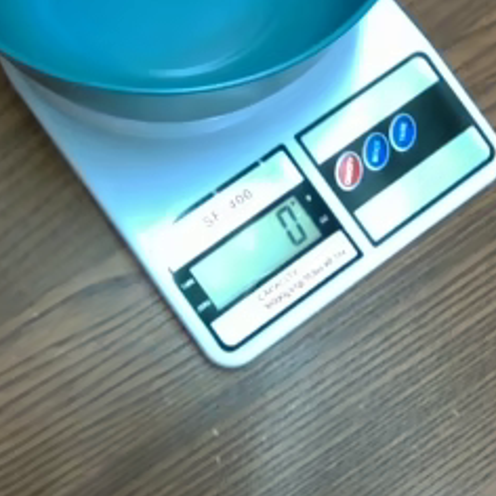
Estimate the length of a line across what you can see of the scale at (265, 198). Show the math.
Physical span ≈ 15.1 cm
Edges: (112, 222), (405, 13)
Span in pixels = √((405 - 112)² + (222 - 13)²) = 360 px
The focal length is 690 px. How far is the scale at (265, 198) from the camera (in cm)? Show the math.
Distance = focal length × physical span / span in pixels = 690 × 15.1 / 360 = 28.9 cm
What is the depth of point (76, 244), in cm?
28.8
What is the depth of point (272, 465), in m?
0.271
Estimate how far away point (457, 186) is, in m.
0.281
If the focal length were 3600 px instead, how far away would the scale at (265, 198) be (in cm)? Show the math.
Distance = focal length × physical span / span in pixels = 3600 × 15.1 / 360 = 151.0 cm
